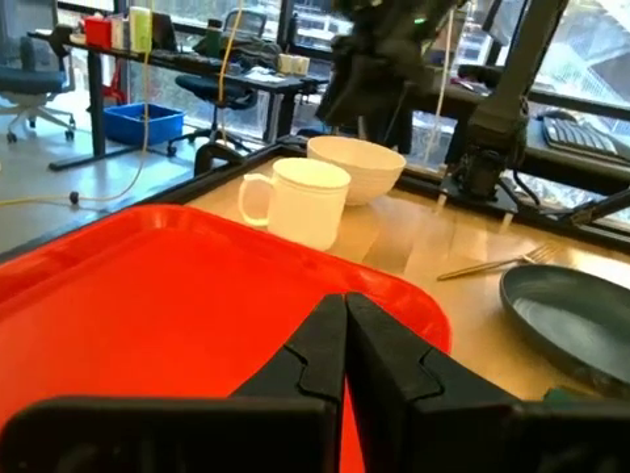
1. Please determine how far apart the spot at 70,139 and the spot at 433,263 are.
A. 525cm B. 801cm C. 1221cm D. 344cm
D.
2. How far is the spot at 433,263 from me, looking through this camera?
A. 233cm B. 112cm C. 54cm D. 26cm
C.
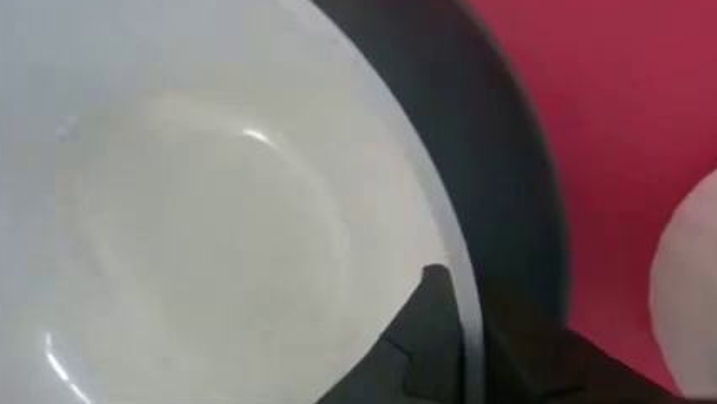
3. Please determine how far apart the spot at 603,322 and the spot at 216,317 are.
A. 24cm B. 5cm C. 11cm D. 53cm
C.
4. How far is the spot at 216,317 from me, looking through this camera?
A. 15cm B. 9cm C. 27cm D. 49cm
A.
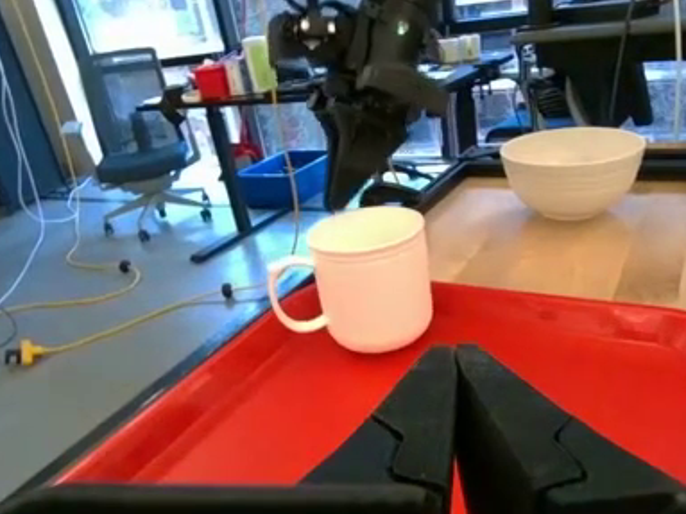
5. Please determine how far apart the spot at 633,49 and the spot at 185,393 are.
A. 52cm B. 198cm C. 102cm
C.
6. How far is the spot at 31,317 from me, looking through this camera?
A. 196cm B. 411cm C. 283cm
C.
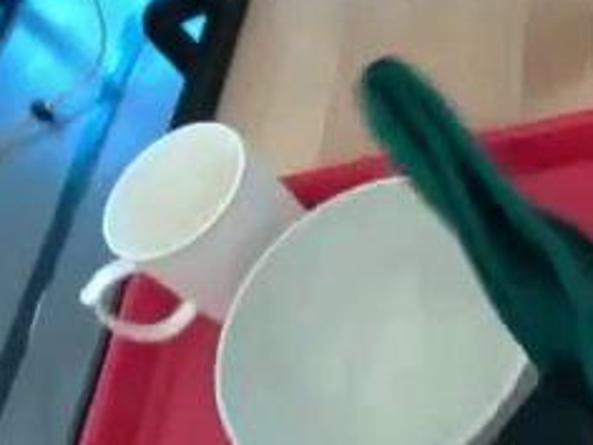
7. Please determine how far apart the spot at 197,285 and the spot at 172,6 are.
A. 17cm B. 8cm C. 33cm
C.
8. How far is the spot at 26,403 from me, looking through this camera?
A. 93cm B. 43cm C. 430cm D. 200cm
D.
